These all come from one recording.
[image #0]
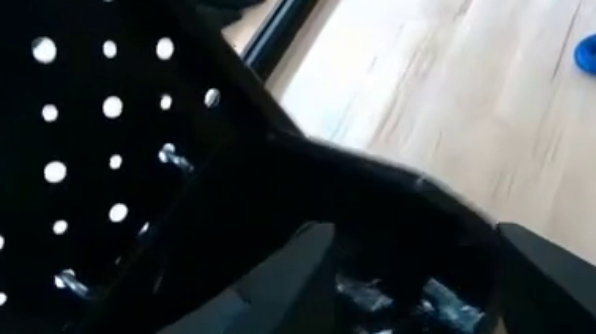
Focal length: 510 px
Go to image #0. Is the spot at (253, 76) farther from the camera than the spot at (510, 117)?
no
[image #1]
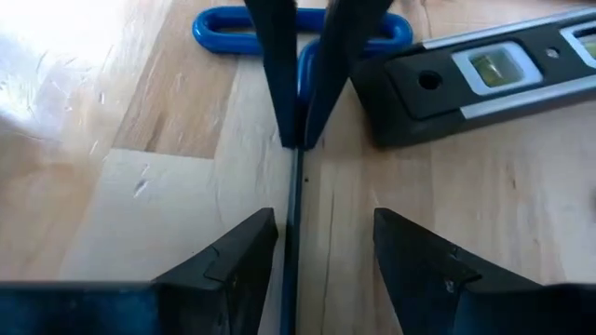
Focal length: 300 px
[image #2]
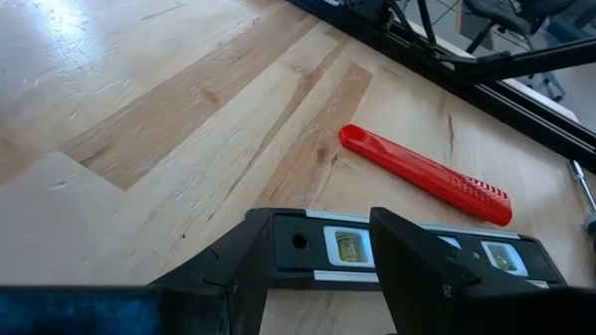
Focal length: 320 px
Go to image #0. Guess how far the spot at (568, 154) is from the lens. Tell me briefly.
Depth: 22.1 cm.
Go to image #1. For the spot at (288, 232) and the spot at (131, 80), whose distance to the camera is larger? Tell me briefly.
Probably the spot at (131, 80).
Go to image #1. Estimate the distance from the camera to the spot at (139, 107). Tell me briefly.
Close to 11.4 cm.
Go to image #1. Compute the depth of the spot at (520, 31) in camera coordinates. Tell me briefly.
Its depth is about 11.4 cm.
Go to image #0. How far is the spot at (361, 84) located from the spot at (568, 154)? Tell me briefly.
They're about 14.9 cm apart.
